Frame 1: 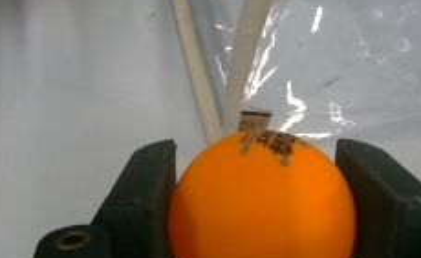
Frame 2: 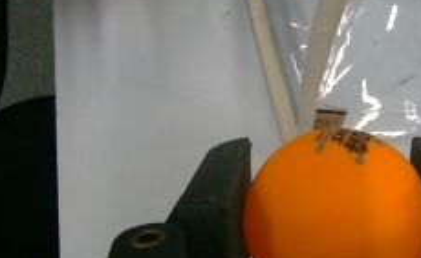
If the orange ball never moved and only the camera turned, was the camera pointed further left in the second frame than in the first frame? yes
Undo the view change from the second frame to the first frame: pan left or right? left
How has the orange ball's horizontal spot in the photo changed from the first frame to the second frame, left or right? right
